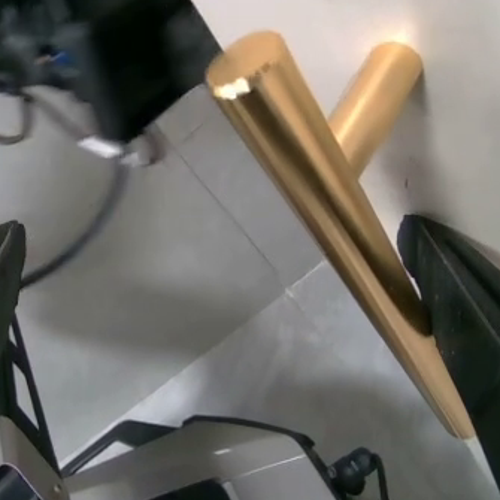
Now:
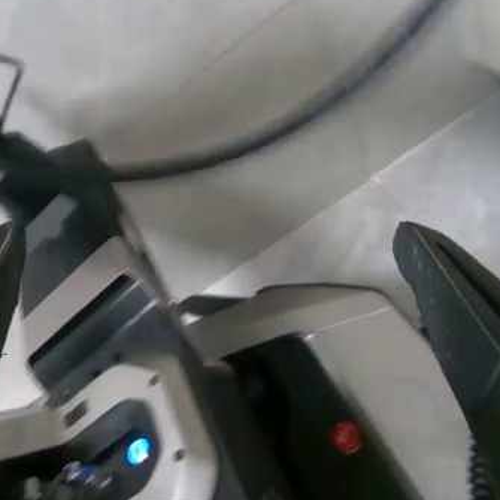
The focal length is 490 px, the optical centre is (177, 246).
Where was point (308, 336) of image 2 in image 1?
[225, 483]
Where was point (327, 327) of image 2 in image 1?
[244, 475]
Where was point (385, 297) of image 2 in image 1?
[298, 443]
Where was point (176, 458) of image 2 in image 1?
out of view
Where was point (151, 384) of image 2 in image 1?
out of view
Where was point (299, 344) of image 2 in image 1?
[217, 488]
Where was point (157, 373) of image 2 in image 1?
out of view
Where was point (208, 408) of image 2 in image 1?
out of view
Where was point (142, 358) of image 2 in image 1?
out of view
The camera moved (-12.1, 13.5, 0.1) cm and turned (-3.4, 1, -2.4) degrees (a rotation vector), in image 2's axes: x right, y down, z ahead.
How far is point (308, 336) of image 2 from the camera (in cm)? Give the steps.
In image 1: (225, 483)
Lens distortion: small
Without the rotation = (225, 483) rotated by (3.4, -1, 2.4) degrees = (206, 449)
Shift in y = 449 - 336 = 113 px
Pixels from centre = 449 - 246 = 203 px
Depth = (focal length × move down - pixels from centre × move ahead) / shift = (490 × 13.5 - 203 × 0.1) / 113 = (6615 - 20.3) / 113 = 6594.7 / 113 = 58.4 cm
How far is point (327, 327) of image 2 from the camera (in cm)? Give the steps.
In image 1: (244, 475)
Lens distortion: small
Without the rotation = (244, 475) rotated by (3.4, -1, 2.4) degrees = (225, 442)
Shift in y = 442 - 327 = 115 px
Pixels from centre = 442 - 246 = 196 px
Depth = (focal length × move down - pixels from centre × move ahead) / shift = (490 × 13.5 - 196 × 0.1) / 115 = (6615 - 19.6) / 115 = 6595.4 / 115 = 57.4 cm
